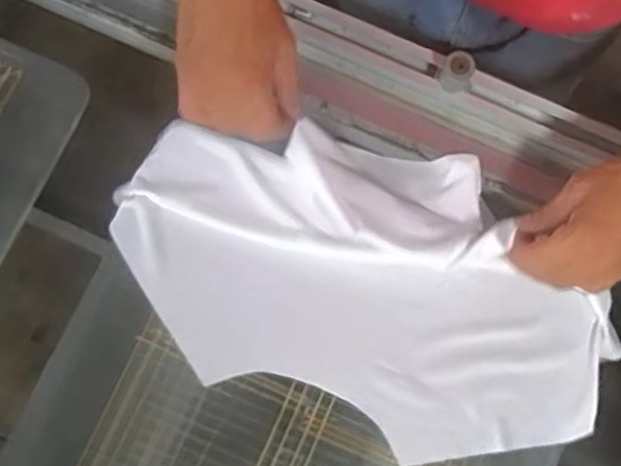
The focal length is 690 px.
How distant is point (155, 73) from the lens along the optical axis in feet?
4.924

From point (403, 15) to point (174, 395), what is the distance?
428 millimetres

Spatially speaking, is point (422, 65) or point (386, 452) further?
point (422, 65)

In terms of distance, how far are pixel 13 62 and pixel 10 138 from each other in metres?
0.064

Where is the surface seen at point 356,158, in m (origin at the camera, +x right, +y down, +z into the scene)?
(0.042, -0.067, 0.621)

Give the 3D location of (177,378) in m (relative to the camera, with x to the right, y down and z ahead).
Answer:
(-0.104, 0.114, 0.554)

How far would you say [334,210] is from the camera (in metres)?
0.563

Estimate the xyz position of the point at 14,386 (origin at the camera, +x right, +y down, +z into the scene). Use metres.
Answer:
(-0.516, 0.268, 1.257)

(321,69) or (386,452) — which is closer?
(386,452)

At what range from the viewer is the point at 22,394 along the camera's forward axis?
1262 millimetres

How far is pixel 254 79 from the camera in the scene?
47.5 centimetres

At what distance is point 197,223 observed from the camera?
564 mm

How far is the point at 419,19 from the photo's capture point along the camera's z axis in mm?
688

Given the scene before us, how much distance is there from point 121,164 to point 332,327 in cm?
102.3

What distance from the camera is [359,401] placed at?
54.2cm

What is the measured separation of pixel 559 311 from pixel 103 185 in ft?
3.581

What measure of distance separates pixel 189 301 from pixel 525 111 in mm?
323

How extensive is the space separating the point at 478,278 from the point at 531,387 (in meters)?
0.096

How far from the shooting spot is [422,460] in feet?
1.762

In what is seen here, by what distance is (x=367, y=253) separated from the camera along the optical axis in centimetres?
55.2
